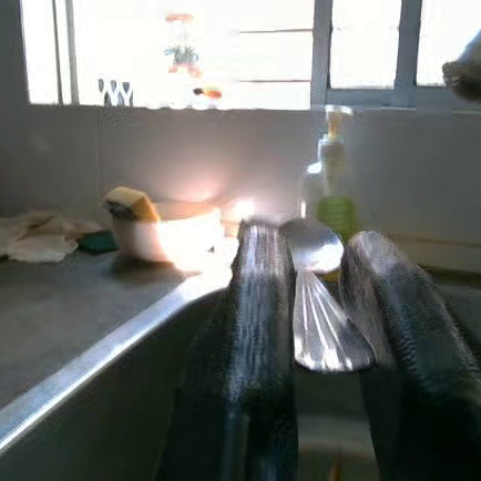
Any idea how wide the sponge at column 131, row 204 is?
About 3.5 centimetres

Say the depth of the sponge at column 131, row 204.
About 51.0 centimetres

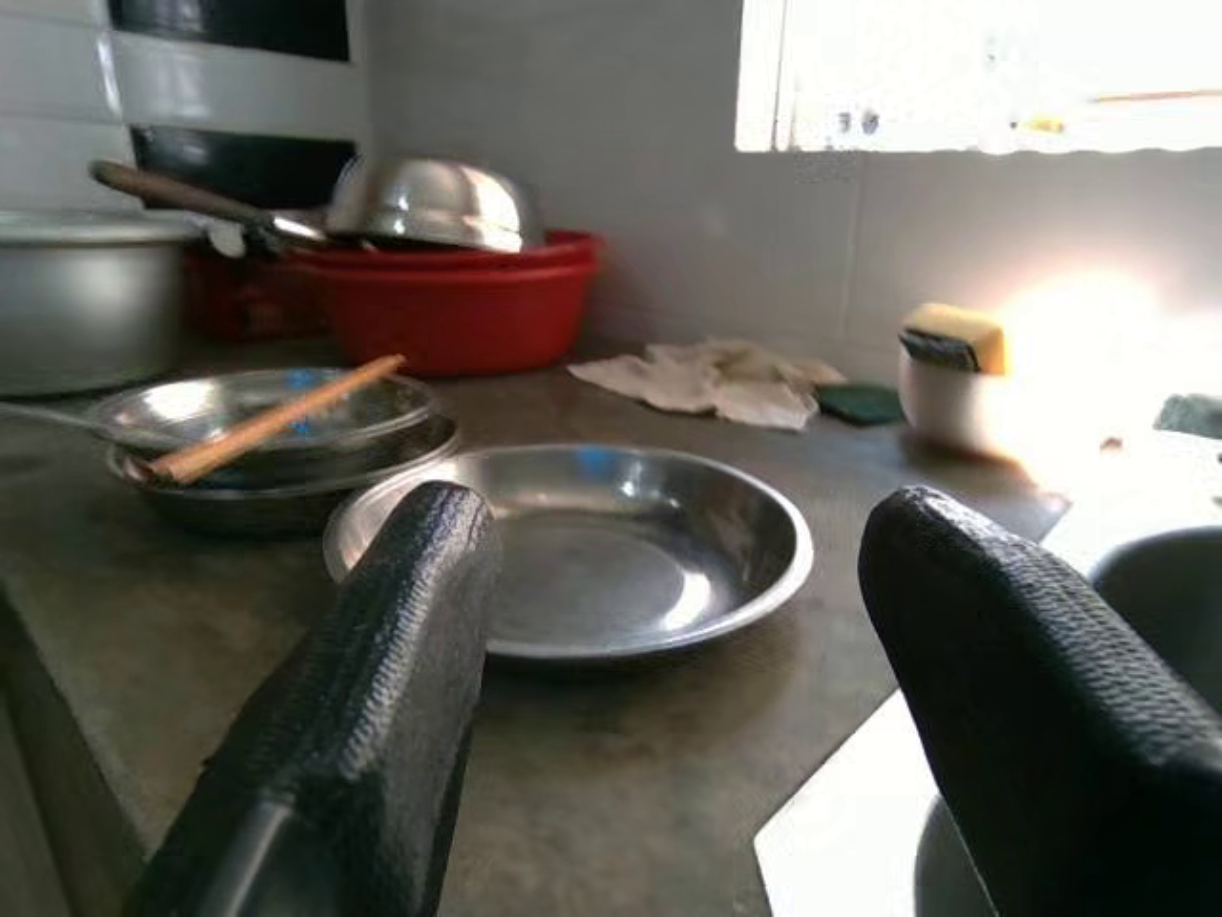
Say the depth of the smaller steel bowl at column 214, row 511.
About 33.6 centimetres

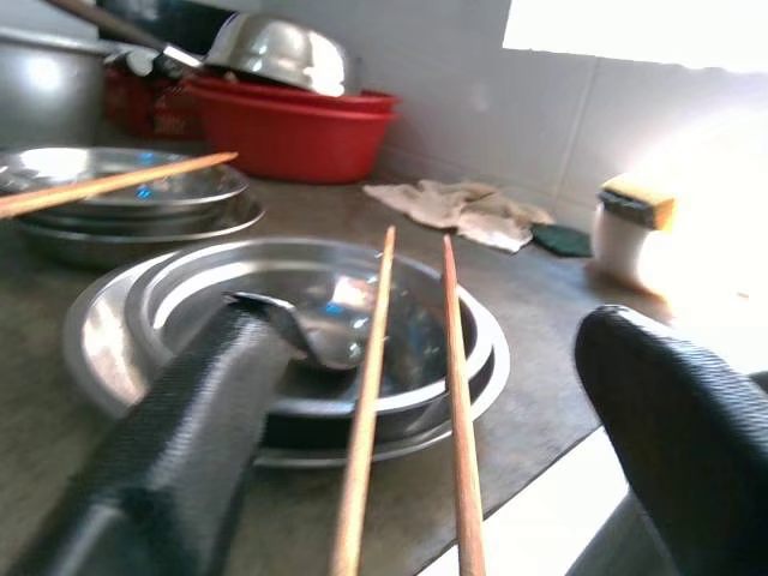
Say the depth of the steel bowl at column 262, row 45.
About 58.7 centimetres

